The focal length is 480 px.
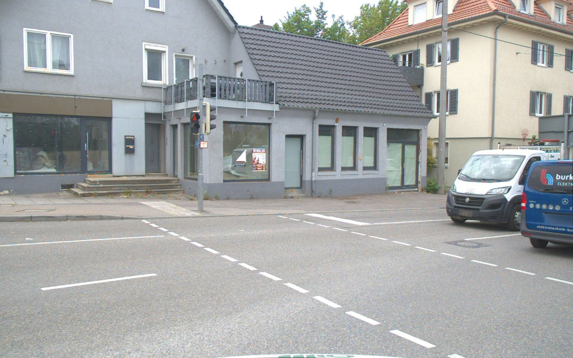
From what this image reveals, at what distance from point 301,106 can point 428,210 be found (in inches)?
247

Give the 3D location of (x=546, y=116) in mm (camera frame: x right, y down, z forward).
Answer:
(14738, -3259, 27775)

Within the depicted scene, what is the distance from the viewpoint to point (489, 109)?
2654 cm

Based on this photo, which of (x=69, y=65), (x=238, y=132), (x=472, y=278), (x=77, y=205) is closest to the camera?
(x=472, y=278)

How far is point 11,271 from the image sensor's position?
22.1 ft

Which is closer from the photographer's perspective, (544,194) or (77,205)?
(544,194)

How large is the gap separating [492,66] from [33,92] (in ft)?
73.7

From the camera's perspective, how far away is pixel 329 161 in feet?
68.4

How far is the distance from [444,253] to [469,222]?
5.70m

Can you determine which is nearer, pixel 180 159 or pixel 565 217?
pixel 565 217

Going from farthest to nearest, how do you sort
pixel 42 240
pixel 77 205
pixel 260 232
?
1. pixel 77 205
2. pixel 260 232
3. pixel 42 240

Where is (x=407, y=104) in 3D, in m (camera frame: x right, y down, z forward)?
(5.73, -3.37, 23.78)

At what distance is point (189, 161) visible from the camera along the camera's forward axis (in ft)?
71.8

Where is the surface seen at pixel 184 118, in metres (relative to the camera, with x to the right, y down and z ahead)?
(-4.30, -2.21, 19.36)

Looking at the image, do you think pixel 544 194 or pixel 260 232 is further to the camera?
pixel 260 232

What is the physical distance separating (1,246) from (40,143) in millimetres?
21685

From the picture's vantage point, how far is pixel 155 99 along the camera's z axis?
20.5 meters

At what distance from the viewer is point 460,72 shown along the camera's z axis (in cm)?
2802

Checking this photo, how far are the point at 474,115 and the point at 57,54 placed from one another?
69.8 feet

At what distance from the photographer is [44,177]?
59.9ft

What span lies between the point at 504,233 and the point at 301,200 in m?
8.28

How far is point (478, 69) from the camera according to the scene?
27.0m

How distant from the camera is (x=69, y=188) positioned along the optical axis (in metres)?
18.9
